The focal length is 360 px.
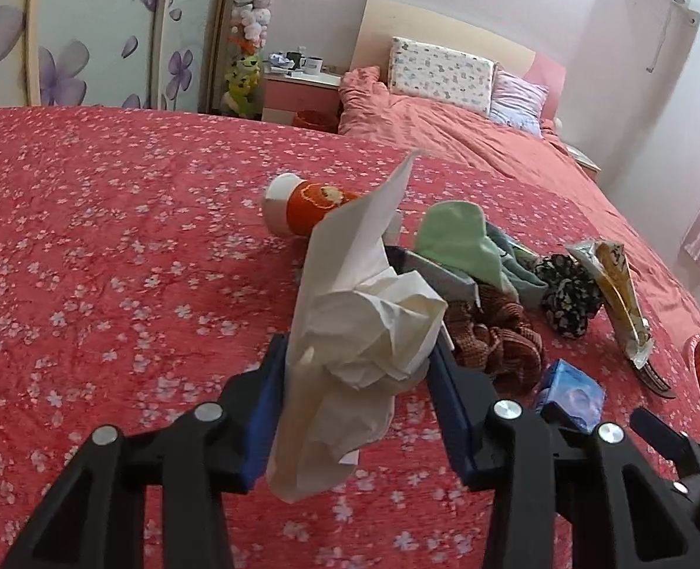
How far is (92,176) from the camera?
291 mm

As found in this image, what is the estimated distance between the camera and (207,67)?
5.846ft

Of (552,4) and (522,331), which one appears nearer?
(522,331)

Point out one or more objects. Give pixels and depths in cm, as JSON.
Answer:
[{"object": "bedspread", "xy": [68, 255], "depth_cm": 21.6}, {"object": "crumpled white tissue", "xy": [362, 337], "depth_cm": 10.0}]

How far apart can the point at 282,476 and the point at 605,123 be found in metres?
3.260

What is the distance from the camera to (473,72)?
1.800 m

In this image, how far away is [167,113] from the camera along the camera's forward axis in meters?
0.437

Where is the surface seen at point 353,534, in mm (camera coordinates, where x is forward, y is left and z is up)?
(147, -1, -123)

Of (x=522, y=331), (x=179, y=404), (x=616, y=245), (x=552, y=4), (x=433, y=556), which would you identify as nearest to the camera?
(x=433, y=556)

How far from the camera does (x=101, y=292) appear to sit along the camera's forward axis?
20.6 cm

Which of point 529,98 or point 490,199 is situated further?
point 529,98

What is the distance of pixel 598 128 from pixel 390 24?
1893mm

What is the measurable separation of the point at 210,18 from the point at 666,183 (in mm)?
3480

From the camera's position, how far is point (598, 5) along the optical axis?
1524mm

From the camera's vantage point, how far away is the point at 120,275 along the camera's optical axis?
22.1 centimetres

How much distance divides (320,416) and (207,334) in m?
0.135

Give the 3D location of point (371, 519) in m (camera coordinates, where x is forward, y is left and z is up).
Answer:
(0.155, -0.010, -0.119)

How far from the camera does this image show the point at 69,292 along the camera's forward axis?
19.5 centimetres
